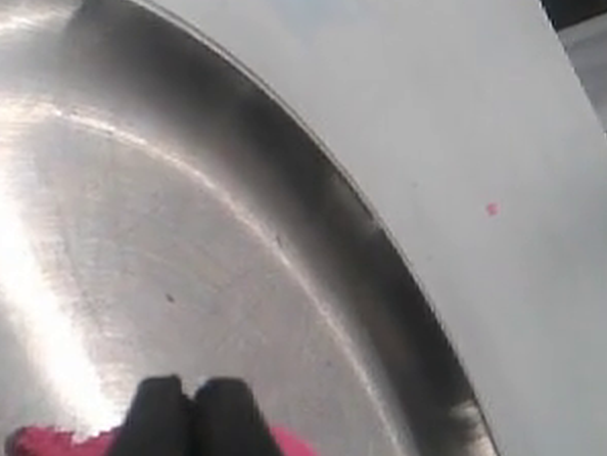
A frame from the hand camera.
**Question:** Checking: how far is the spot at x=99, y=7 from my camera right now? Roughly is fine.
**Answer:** 0.19 metres

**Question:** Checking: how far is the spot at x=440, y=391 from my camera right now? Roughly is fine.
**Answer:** 0.27 metres

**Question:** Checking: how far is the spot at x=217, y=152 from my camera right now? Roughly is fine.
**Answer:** 0.23 metres

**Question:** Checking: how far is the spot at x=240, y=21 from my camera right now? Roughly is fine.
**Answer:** 0.27 metres

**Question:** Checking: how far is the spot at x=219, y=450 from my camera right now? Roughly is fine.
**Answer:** 0.10 metres

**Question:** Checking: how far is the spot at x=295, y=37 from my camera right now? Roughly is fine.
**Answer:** 0.30 metres

